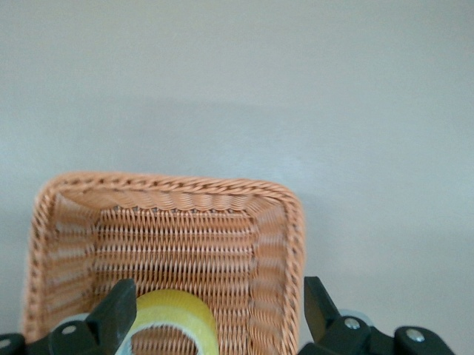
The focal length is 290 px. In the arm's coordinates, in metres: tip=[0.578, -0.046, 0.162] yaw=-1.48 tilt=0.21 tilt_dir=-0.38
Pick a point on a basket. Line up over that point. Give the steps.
Basket: at (221, 240)
Where the gripper would land: (214, 242)
Offset right in the image ≈ 0.007 m
Offset up in the image ≈ 0.001 m
Image right, in the arm's axes = (cos(yaw), sin(yaw)) = (cos(-1.48), sin(-1.48)) = (0.091, -0.996)
Image up, in the arm's axes = (-sin(yaw), cos(yaw)) = (0.996, 0.091)
Move = offset right × image right + offset up × image up = 0.007 × (0.091, -0.996) + 0.001 × (0.996, 0.091) = (0.002, -0.007) m
New position = tip + move = (0.578, -0.046) + (0.002, -0.007) = (0.580, -0.053) m
Distance to move = √(0.002² + (-0.007)²) = 0.007 m
Already lined up (within 0.02 m)? 0.007 < 0.02, so yes
